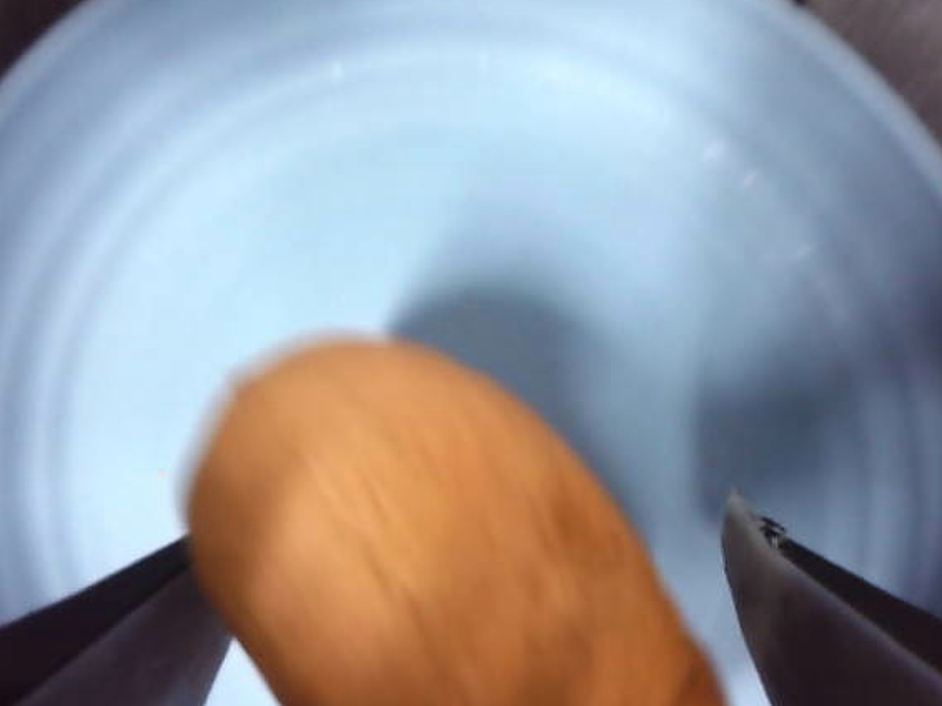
**Question:** Which half of the picture (right or left) would you mask so that the part of the plate at <613, 188> stays visible?
**Answer:** Left.

**Question:** Would the plate at <613, 188> be on the right or left hand side of a person facing the camera head-on?
**Answer:** Left.

